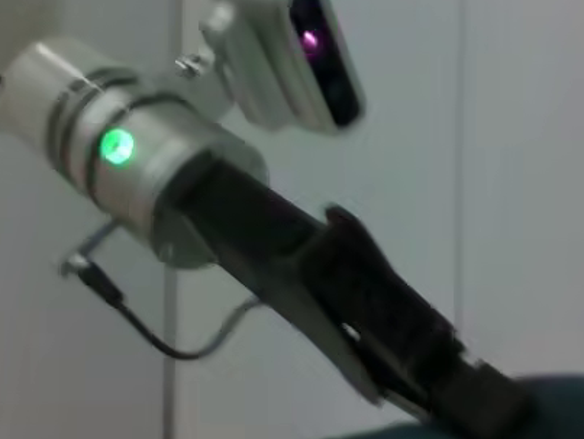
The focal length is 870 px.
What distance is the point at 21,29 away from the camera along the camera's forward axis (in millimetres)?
448

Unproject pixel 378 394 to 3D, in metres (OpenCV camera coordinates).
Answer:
(0.032, 0.064, 0.324)

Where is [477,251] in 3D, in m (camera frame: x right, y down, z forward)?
(0.129, 0.022, 0.618)

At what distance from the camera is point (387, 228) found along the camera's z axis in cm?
72.3

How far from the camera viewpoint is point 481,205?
2.007ft

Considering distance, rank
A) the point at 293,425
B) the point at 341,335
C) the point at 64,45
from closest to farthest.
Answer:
1. the point at 341,335
2. the point at 64,45
3. the point at 293,425

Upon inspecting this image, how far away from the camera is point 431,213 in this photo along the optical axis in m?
0.67

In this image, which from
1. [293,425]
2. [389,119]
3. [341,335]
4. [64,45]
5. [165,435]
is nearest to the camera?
[341,335]

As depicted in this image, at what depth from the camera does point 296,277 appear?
1.044 ft

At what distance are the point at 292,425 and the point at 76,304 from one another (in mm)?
499

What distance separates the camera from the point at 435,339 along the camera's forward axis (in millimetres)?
300

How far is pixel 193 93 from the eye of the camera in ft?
1.38

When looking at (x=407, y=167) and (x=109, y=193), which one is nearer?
(x=109, y=193)

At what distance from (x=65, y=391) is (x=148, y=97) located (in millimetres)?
986

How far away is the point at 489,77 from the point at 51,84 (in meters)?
0.31

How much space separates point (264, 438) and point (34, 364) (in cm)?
45.9

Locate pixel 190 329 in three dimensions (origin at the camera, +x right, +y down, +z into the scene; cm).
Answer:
(-13.9, 15.2, 119.9)

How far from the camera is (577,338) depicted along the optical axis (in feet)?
1.75

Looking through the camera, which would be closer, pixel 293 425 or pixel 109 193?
pixel 109 193

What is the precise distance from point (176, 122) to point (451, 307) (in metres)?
0.33

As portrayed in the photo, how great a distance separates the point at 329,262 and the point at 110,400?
1.07 metres

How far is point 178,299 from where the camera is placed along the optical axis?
124.4 cm
